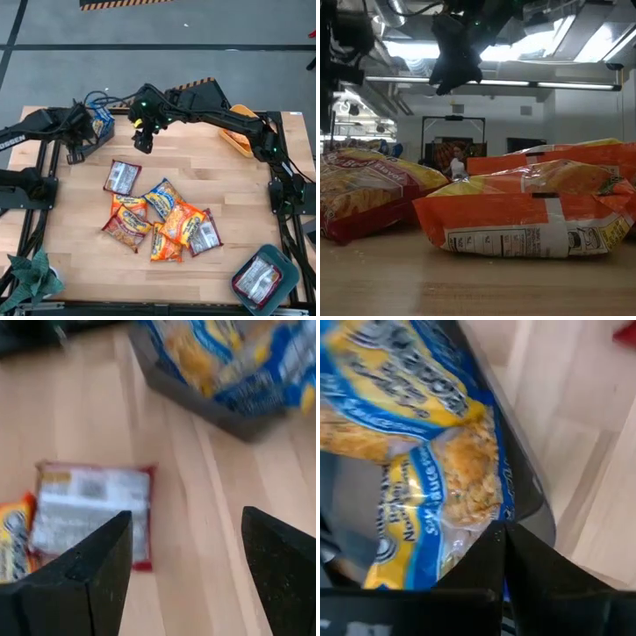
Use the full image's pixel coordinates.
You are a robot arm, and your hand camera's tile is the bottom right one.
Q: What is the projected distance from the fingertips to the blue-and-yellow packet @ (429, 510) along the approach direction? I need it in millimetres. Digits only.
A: 78
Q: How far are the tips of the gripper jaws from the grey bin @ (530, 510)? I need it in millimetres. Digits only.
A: 127
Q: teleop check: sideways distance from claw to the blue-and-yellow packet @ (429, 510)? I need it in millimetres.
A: 42 to the left
